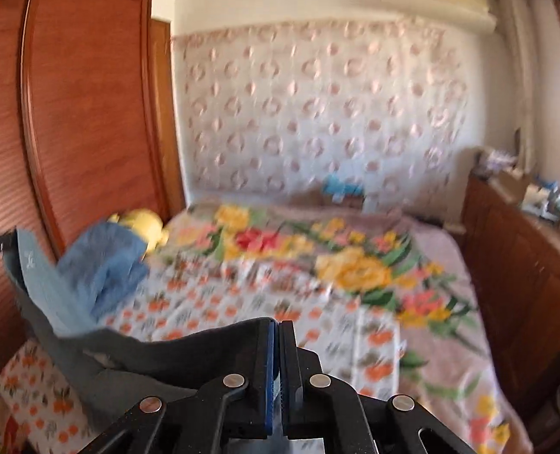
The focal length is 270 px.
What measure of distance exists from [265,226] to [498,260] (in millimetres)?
1406

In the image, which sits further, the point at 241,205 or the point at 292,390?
the point at 241,205

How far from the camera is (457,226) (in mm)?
1806

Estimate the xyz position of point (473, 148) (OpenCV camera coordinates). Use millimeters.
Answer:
(1477, -652, 1611)

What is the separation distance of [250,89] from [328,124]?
2.181 ft

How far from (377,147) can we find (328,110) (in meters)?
0.454

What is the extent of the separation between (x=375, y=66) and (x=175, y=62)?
65.06 inches

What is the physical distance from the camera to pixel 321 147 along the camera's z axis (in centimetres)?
200.4

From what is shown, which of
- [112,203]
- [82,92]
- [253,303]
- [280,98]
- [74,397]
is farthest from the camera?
[280,98]

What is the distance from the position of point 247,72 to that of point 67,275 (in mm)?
1989

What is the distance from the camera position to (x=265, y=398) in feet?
0.219

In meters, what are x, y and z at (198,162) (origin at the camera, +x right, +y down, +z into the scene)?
(-0.733, -0.596, 2.316)

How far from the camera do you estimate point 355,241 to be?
1189 millimetres

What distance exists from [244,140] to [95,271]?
188.0 cm

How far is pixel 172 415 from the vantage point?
0.059 metres

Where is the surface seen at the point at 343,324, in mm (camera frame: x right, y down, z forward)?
(104, 157, 410)

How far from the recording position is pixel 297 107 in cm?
190.7

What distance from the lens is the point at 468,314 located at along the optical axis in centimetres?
74.4

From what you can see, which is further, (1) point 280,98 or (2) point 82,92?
(1) point 280,98

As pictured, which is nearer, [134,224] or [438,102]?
[134,224]

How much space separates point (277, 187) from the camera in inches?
87.31

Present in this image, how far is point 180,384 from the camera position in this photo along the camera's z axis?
13.7 cm

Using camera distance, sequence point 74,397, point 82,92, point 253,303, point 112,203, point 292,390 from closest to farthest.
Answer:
point 292,390 < point 74,397 < point 253,303 < point 82,92 < point 112,203
